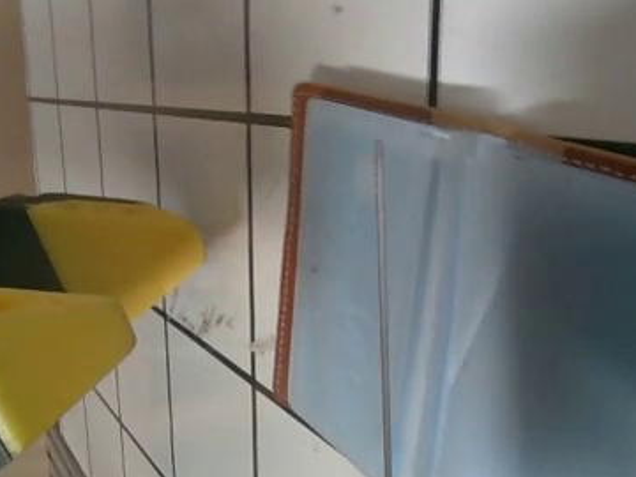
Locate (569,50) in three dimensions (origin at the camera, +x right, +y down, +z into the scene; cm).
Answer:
(4.8, -3.6, 13.1)

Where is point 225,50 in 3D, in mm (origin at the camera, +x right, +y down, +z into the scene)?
(-33, -68, 262)

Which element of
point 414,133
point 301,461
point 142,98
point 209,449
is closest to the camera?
point 414,133

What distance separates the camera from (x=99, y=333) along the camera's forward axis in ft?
0.58

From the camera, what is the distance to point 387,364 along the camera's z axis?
0.17 m

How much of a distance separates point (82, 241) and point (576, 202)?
184mm

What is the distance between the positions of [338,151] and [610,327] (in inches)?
3.57

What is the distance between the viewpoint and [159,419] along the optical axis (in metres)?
0.38

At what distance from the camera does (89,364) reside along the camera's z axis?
0.581 feet

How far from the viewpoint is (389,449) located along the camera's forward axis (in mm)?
162

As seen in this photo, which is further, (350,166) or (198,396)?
(198,396)

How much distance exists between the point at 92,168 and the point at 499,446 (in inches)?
14.29

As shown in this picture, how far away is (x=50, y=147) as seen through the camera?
546 millimetres

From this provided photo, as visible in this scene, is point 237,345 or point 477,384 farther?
point 237,345

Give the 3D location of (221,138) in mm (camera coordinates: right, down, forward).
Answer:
(-36, -38, 274)

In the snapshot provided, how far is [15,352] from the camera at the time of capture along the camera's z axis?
0.17 m

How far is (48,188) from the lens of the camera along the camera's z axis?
57.0 centimetres

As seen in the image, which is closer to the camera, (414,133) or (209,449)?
(414,133)

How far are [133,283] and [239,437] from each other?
0.08 metres

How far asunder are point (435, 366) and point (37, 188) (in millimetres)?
530

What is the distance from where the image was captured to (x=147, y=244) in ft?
0.82

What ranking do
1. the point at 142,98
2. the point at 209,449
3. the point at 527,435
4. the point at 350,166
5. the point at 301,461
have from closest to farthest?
the point at 527,435
the point at 350,166
the point at 301,461
the point at 209,449
the point at 142,98

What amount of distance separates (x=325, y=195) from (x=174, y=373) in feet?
0.64
